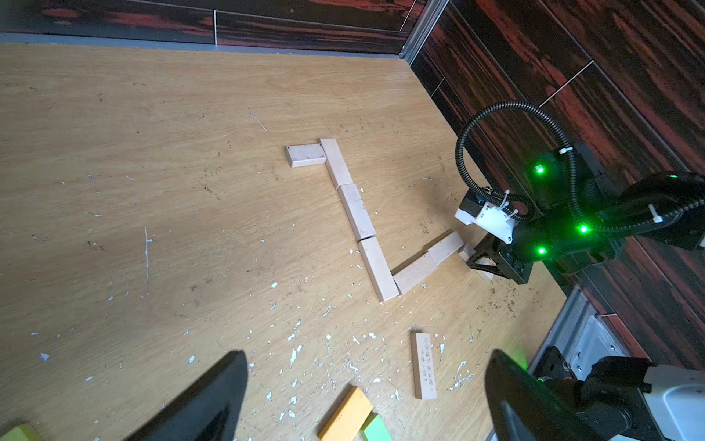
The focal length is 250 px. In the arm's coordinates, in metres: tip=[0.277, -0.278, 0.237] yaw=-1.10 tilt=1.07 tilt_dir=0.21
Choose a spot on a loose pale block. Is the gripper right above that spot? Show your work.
Loose pale block: at (423, 366)
Going straight down, the gripper lands at: (273, 375)
Error right in the picture ≈ 0.192 m
Error up in the picture ≈ 0.011 m
Picture right, in the arm's axes = (cos(yaw), sin(yaw)) = (cos(-1.10), sin(-1.10)) = (0.454, -0.891)
Picture up, in the arm's axes = (-sin(yaw), cos(yaw)) = (0.891, 0.454)
Move = error right × picture right + error up × picture up = 0.192 × (0.454, -0.891) + 0.011 × (0.891, 0.454) = (0.097, -0.166) m
Goal = tip + move = (0.277, -0.278) + (0.097, -0.166) = (0.374, -0.444) m
Length of the move = √(0.097² + (-0.166)²) = 0.192 m
Lined up (within 0.02 m)? 0.192 ≥ 0.02, so no
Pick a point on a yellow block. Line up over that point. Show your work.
Yellow block: at (345, 414)
Going straight down, the gripper lands at: (273, 375)
Error right in the picture ≈ 0.081 m
Error up in the picture ≈ -0.035 m
Picture right, in the arm's axes = (cos(yaw), sin(yaw)) = (cos(-1.10), sin(-1.10)) = (0.454, -0.891)
Picture up, in the arm's axes = (-sin(yaw), cos(yaw)) = (0.891, 0.454)
Move = error right × picture right + error up × picture up = 0.081 × (0.454, -0.891) + (-0.035) × (0.891, 0.454) = (0.006, -0.088) m
Goal = tip + move = (0.277, -0.278) + (0.006, -0.088) = (0.283, -0.366) m
Length of the move = √(0.006² + (-0.088)²) = 0.088 m
Lined up before moving (within 0.02 m)? 0.088 ≥ 0.02, so no
